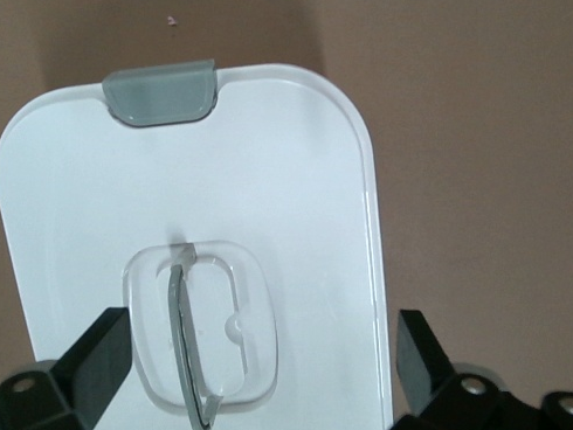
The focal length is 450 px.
Estimate the straight-line distance from the gripper tips to the thin grey handle at (x=201, y=411).
Options: 4.0 inches | 2.3 inches | 6.8 inches | 11.7 inches
6.8 inches

For a straight-on approach to the lid at (x=225, y=222), what lateral and vertical repositioning does the gripper need first?
Options: 1.2 inches left and 0.6 inches up | 1.2 inches right and 0.6 inches up
1.2 inches left and 0.6 inches up

Forward gap along the approach axis between gripper tips and the lid at (x=225, y=222)?
Options: 4.6 inches | 10.1 inches
4.6 inches

